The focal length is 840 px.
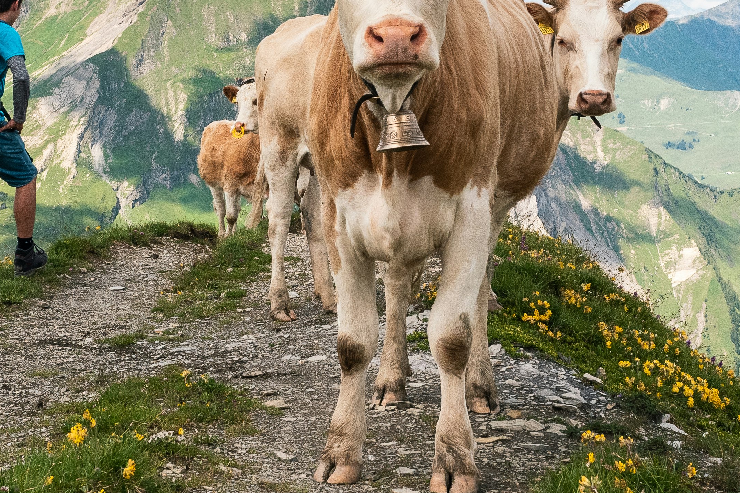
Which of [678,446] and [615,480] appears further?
[678,446]

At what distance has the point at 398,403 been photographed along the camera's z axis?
923 cm

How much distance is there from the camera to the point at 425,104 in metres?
6.20

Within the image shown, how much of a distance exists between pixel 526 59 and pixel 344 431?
183 inches

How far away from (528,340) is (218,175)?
56.7 feet

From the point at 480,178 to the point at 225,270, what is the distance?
436 inches

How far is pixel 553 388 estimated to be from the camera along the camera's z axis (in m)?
9.83

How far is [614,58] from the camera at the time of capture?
11.5m

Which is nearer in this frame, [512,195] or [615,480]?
[615,480]

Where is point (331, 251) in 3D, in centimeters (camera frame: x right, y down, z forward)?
(-35, 3, 747)

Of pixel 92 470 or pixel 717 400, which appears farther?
pixel 717 400

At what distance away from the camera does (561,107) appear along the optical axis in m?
11.5

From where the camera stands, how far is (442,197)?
6.55 metres

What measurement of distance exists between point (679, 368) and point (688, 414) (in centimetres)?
206

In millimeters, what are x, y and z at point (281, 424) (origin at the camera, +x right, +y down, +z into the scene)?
(-923, 1795, 8890)

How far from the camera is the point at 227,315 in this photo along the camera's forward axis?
45.6 ft

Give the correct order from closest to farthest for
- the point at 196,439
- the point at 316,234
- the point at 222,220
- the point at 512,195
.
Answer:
the point at 196,439, the point at 512,195, the point at 316,234, the point at 222,220

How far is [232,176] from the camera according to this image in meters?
25.8

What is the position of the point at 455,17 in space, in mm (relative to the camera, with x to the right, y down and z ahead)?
(706, -1907, 6894)

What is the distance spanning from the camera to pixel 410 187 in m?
6.44

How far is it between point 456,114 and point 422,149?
1.22 ft

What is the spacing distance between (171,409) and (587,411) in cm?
433

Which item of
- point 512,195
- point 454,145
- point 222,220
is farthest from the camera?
point 222,220
